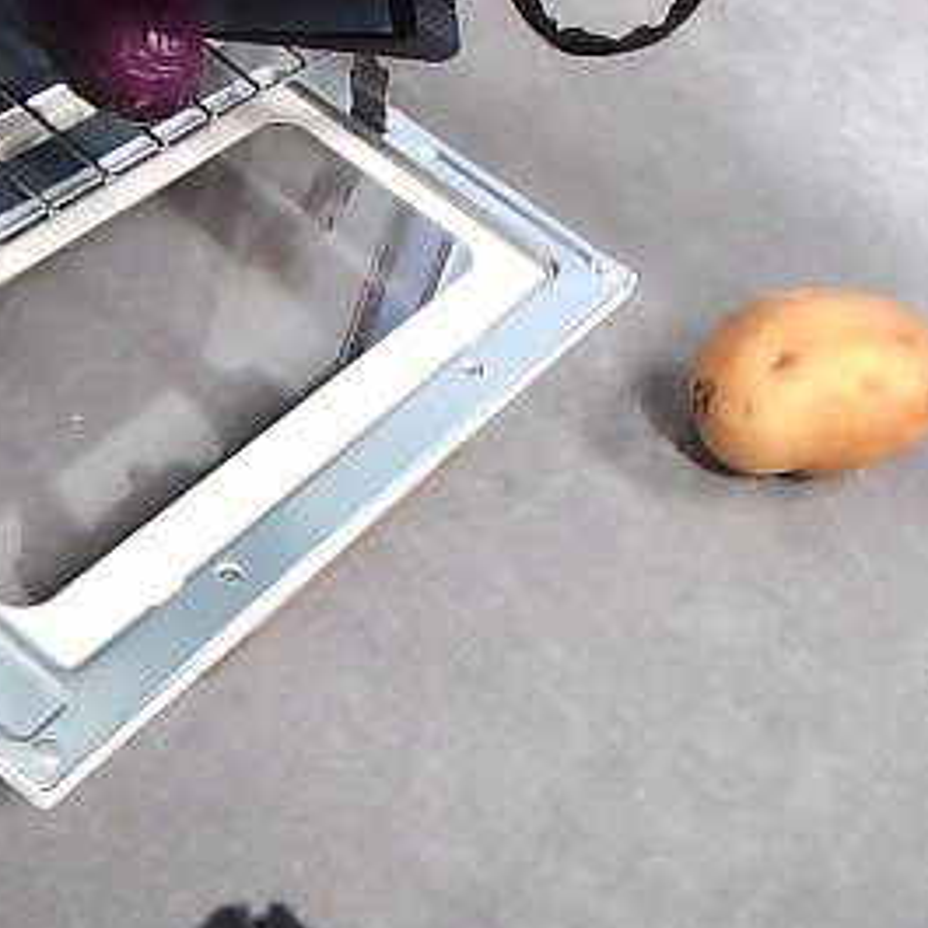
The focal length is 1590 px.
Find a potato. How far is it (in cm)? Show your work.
Position in the image: (821, 376)
Edges: (822, 288), (822, 471)
Apparent span = 471 − 288 = 183 px
Actual span ≈ 6.1 cm
Distance = focal length × actual span ÷ apparent span = 1590 × 6.1 ÷ 183 = 53.0 cm
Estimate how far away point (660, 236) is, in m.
0.63
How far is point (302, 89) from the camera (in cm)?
55.4
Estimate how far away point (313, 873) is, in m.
0.43
